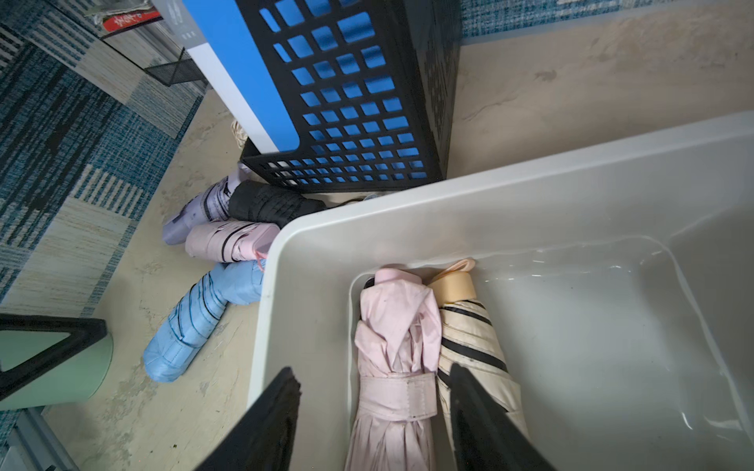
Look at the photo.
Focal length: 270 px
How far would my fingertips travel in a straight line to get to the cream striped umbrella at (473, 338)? About 0.144 meters.
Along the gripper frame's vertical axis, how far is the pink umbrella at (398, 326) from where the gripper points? Down 0.076 meters.
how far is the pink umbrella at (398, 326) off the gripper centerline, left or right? Right 0.020 meters.
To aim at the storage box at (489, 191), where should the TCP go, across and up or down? Right 0.069 meters and up 0.037 meters.
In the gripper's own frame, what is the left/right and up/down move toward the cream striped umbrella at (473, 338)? Right 0.079 meters and down 0.077 meters.
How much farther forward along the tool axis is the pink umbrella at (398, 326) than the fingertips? About 0.103 meters.
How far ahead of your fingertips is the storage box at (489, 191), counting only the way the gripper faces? About 0.092 meters.
